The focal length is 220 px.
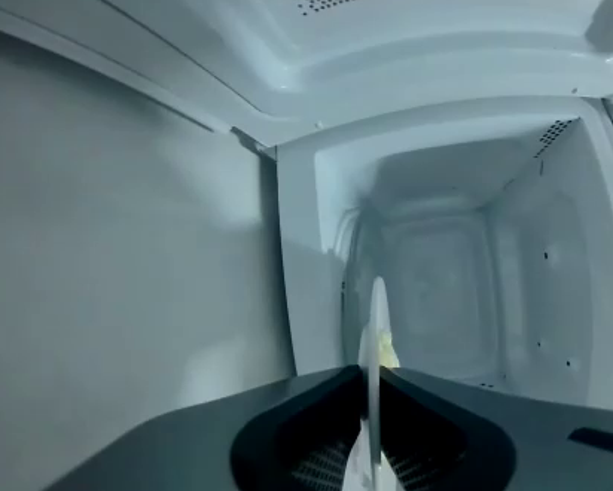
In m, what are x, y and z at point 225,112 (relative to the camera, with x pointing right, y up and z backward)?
(-0.042, 0.065, -0.105)

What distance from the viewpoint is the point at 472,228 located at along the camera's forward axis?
0.294 metres

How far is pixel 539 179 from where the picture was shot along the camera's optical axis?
0.431 ft

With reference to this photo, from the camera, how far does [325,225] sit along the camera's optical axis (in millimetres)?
150

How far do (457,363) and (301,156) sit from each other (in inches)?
14.96

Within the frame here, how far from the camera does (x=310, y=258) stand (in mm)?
149

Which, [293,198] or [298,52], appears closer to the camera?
[298,52]

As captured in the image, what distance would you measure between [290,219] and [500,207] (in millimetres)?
289

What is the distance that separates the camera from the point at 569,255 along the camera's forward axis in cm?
11.1

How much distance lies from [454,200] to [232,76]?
312mm

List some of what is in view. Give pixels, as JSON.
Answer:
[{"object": "food", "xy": [387, 351]}, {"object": "plate", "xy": [374, 322]}]

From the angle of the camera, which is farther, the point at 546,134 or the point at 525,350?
the point at 525,350

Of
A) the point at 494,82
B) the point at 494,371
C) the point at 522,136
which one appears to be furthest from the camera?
the point at 494,371

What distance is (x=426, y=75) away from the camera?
0.085m

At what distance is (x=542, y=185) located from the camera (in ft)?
0.425

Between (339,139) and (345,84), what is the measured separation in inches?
1.77

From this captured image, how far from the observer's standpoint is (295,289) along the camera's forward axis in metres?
0.152

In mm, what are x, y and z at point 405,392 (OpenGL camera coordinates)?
(34, -54, -67)
